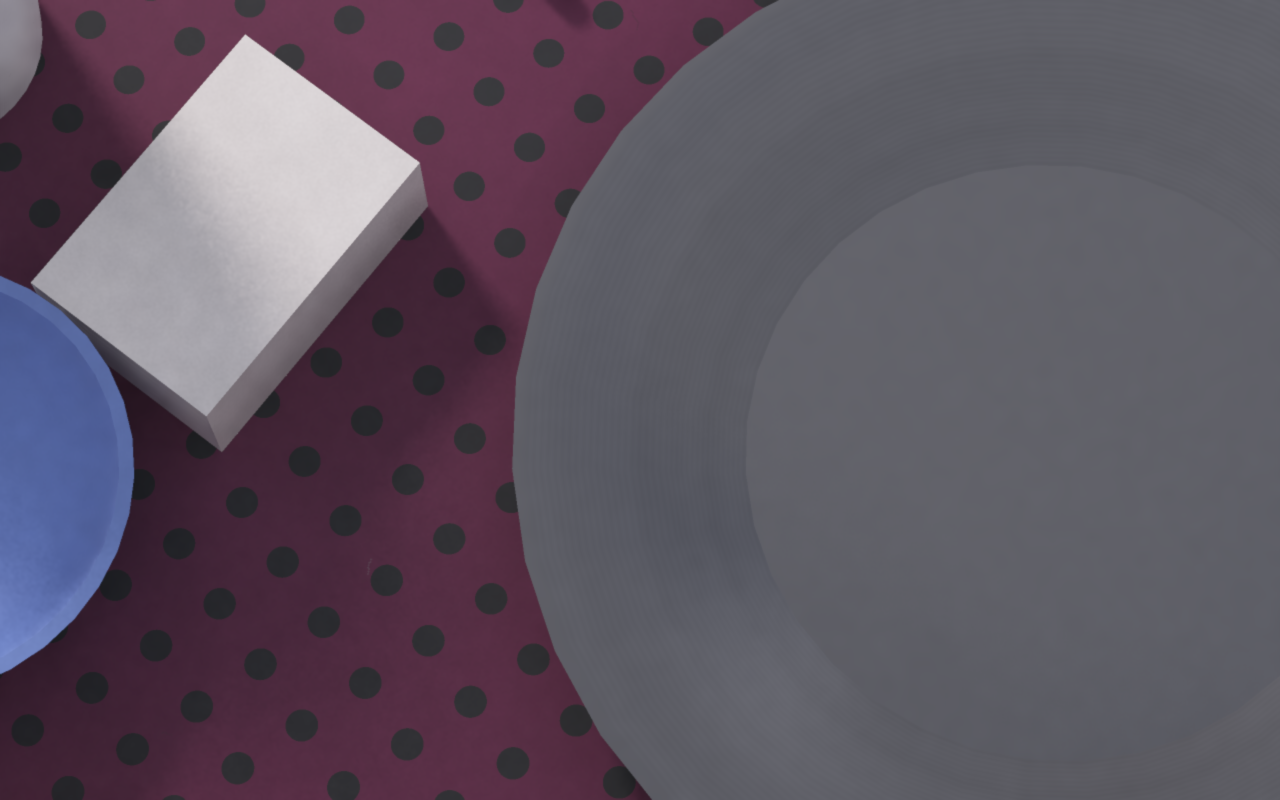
Input: Could you tell me how far apart the block seen at (x=234, y=241) and the spot at (x=658, y=677) really are? Round it.
Output: 12 centimetres
Input: The block seen at (x=234, y=241) is how far from the camera? Round it.
Output: 75 centimetres
Input: How long would a straight line from the spot at (x=957, y=122) to the spot at (x=809, y=600) be? Round it.
Output: 11 centimetres
Input: 48 centimetres: is the spot at (x=116, y=542) farther than that from the camera?
Output: yep
Input: What is the depth value of the spot at (x=905, y=473)? Round it.
Output: 75 centimetres
Input: Find the distance between the spot at (x=957, y=122) and the camera. Round it.
Output: 77 centimetres
Input: Judging from the image, how far is the spot at (x=905, y=473) from the spot at (x=116, y=542)? Round it.
Output: 16 centimetres
